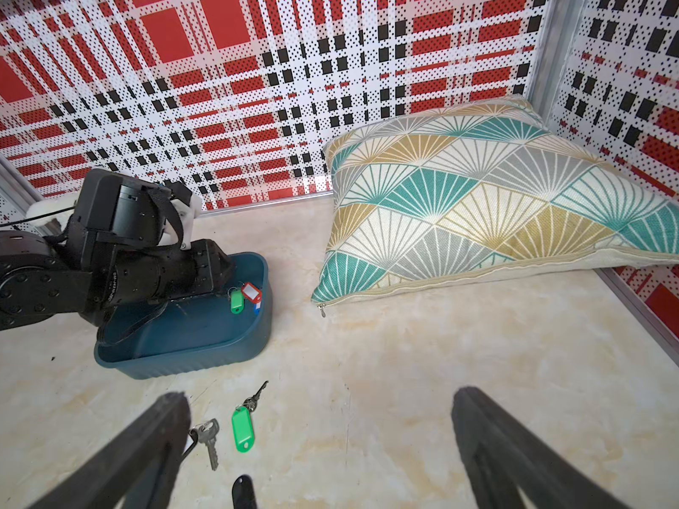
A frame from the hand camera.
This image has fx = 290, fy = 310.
Question: is pixel 217,336 more distant from the lens than pixel 225,222
Answer: no

Question: Pixel 208,255 or pixel 325,66, farther from camera? Answer in a sentence.
Answer: From the camera's viewpoint, the farther of pixel 208,255 and pixel 325,66 is pixel 325,66.

Question: Depth estimate for pixel 204,281, please. [millimetres] Tell me briefly.
Answer: Pixel 204,281 has a depth from the camera of 360 mm.

Question: From where the camera is, is pixel 188,87 the more distant one compared to pixel 89,207?
Answer: yes

Question: Taking depth into account, what's the distance between pixel 325,66 and pixel 89,207 in millimetres? Answer in a sentence.
Answer: The real-world distance between pixel 325,66 and pixel 89,207 is approximately 484 mm.

